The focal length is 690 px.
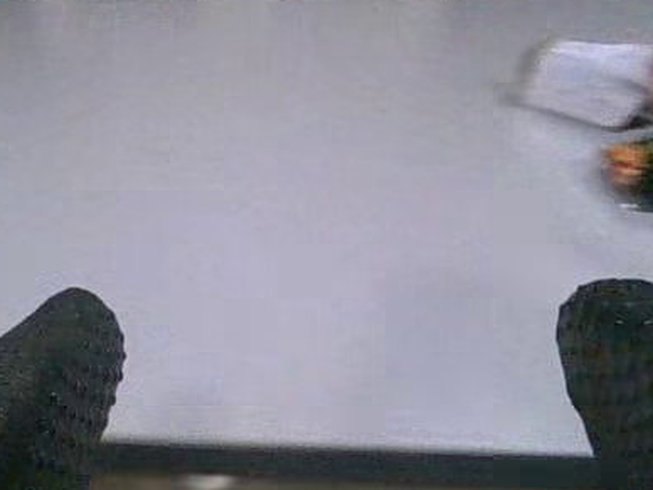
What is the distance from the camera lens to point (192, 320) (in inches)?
9.49

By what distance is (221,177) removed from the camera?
0.348 m

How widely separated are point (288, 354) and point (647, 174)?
0.194 meters

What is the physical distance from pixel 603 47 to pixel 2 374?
16.56 inches

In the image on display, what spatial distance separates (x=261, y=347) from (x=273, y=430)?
38 mm

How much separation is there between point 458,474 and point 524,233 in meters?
0.137

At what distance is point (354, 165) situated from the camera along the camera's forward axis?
36.5 cm

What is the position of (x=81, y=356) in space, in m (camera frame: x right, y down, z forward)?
(-0.031, 0.014, 0.084)

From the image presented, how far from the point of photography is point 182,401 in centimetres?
20.7

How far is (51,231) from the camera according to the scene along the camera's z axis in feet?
0.975

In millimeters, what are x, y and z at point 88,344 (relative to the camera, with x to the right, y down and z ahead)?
(-31, 13, 86)

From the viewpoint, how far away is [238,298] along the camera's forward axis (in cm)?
25.3

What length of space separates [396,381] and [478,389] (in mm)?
26

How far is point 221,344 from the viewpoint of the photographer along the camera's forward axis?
0.757ft

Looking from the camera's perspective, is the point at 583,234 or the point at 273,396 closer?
the point at 273,396

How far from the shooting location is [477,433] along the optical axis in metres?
0.199

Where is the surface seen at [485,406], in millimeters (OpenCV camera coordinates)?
(48, 49, 209)

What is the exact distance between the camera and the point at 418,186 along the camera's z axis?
0.343 metres
